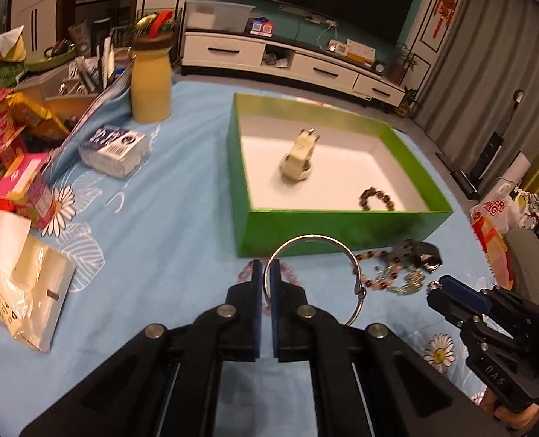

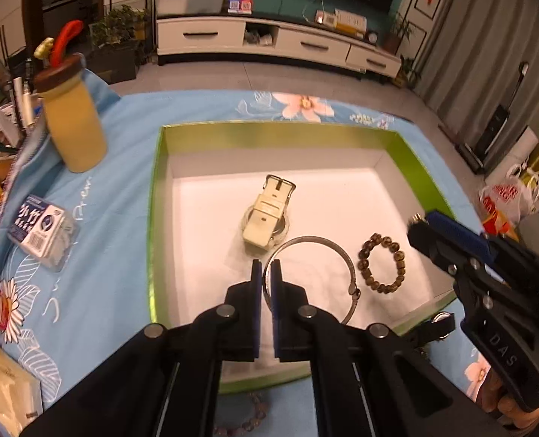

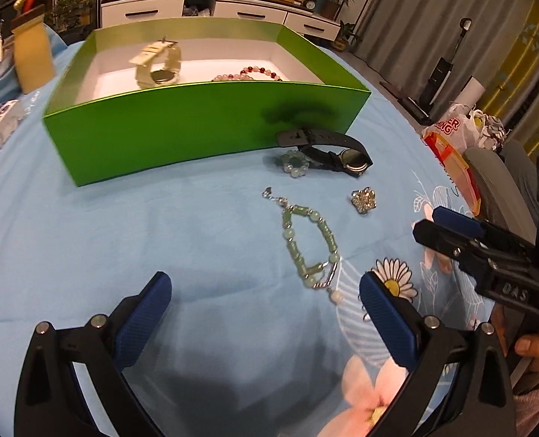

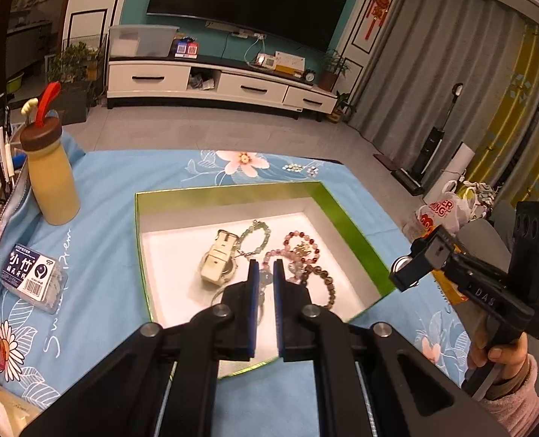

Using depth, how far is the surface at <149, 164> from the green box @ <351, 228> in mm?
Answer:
351
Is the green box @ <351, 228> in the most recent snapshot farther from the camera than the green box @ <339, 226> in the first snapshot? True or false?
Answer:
true
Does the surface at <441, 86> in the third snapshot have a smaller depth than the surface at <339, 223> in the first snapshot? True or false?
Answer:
false
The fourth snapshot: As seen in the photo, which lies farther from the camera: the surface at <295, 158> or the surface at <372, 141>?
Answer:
surface at <372, 141>
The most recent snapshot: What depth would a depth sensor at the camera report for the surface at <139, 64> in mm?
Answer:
1099
